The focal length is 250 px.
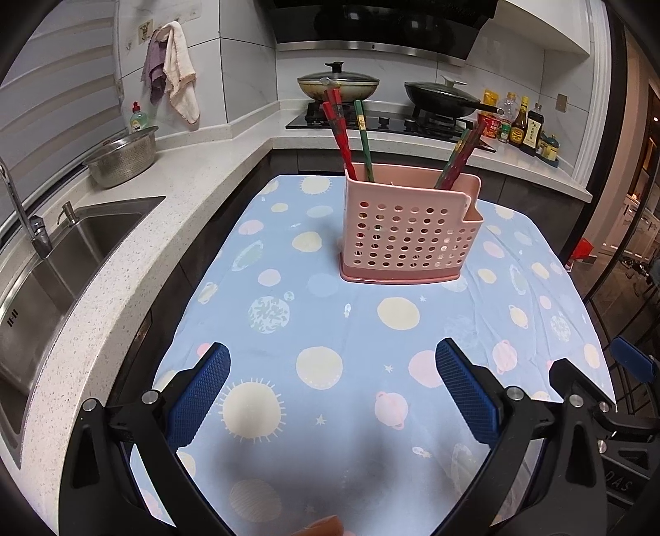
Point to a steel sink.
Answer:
(70, 256)

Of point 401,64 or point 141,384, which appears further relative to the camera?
point 401,64

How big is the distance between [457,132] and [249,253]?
0.900 meters

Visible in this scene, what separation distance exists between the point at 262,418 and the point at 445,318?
0.804 feet

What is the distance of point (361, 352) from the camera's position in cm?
26.7

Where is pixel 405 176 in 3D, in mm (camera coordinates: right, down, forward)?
(96, -116, 300)

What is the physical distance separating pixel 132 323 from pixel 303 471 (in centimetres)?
25.4

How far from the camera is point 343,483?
165 mm

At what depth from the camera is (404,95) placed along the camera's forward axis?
1.006 metres

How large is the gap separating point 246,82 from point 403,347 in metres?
0.964

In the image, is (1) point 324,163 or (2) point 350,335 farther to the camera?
(1) point 324,163

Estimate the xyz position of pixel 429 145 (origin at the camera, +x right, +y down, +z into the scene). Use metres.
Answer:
(0.296, -0.367, 0.659)

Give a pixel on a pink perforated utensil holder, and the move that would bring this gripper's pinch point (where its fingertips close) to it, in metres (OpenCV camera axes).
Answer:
[408, 235], offset (0.093, -0.073, 0.159)

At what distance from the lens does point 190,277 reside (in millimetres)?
396

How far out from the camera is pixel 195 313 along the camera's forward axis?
291 millimetres

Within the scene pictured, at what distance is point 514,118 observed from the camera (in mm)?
852

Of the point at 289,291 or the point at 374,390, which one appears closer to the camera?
the point at 374,390

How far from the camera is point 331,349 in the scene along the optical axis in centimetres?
26.9

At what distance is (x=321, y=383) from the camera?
240mm

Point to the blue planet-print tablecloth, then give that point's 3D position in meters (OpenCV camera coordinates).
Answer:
(351, 330), at (0.024, 0.073, 0.288)

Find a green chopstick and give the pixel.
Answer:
(363,136)
